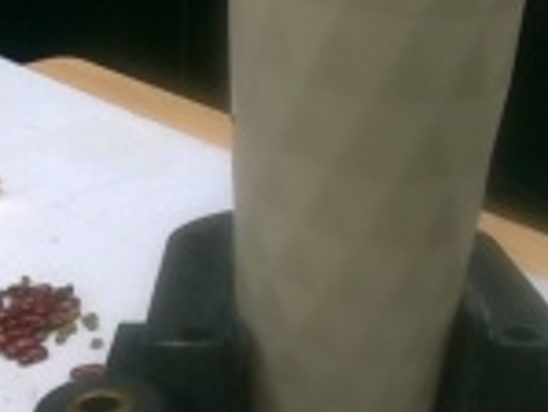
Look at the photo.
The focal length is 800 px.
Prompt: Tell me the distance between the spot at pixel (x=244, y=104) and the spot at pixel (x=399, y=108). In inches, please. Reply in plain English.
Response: I get 0.6 inches.

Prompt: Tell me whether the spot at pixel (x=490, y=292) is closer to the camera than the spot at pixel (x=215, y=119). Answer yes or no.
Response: yes

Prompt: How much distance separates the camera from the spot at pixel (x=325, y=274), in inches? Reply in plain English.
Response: The spot at pixel (x=325, y=274) sits about 2.9 inches away.

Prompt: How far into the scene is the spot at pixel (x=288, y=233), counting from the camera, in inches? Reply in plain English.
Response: Roughly 2.9 inches.

